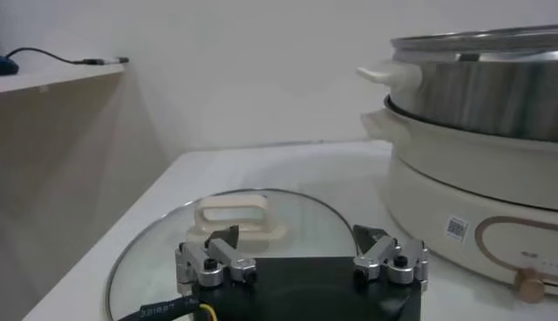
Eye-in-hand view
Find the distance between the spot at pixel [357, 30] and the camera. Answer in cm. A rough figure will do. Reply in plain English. The spot at pixel [357, 30] has a depth from the camera of 57 centimeters.
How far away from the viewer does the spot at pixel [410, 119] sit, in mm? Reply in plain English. The spot at pixel [410, 119] lies at roughly 286 millimeters from the camera.
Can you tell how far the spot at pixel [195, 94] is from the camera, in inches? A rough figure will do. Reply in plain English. The spot at pixel [195, 94] lies at roughly 25 inches from the camera.
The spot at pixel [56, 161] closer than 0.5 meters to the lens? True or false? false
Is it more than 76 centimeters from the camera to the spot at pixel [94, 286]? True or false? false
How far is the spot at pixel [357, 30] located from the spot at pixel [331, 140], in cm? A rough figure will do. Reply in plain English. distance from the spot at pixel [357, 30] to the spot at pixel [331, 140] is roughly 24 centimeters
